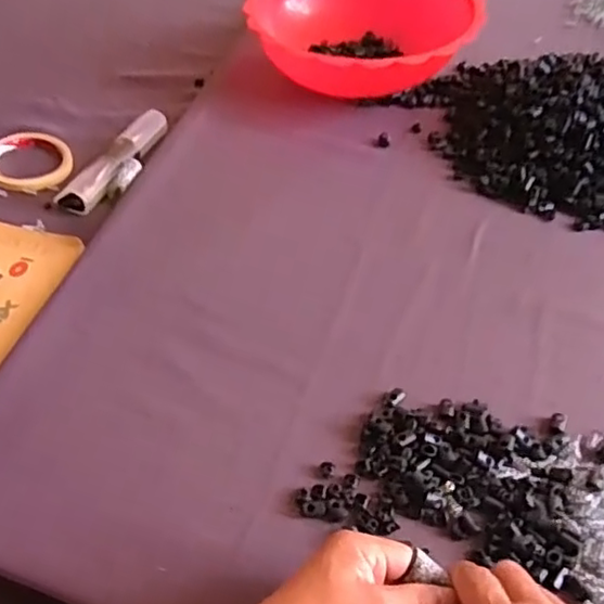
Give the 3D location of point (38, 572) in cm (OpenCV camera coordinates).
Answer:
(-17.2, 17.5, 38.9)

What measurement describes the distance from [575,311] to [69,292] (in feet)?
1.401

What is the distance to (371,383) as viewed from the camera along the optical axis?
518 mm

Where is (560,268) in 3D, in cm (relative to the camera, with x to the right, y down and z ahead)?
(22.2, -2.4, 61.9)

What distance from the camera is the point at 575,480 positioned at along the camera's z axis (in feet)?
1.513

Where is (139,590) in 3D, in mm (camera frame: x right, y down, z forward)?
(-105, 186, 391)

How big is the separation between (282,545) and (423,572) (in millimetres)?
96

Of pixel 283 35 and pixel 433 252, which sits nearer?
pixel 433 252

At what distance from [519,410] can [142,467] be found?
11.22 inches

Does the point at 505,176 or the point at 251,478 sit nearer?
the point at 251,478

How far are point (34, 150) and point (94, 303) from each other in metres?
0.286

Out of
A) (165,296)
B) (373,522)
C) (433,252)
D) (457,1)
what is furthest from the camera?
(457,1)

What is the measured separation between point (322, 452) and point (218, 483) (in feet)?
0.259

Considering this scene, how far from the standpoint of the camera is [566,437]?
1.606ft

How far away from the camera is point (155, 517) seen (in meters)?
0.422

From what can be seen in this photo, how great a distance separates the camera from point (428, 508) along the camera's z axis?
43.7 centimetres

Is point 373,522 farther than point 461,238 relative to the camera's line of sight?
No

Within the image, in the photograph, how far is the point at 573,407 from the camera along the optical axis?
0.516m

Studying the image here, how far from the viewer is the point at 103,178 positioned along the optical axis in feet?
2.231

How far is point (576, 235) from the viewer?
0.658 meters

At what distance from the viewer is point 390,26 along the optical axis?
86.2 centimetres

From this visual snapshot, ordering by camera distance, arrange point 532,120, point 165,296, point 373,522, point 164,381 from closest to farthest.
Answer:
point 373,522
point 164,381
point 165,296
point 532,120

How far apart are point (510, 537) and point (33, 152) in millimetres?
619
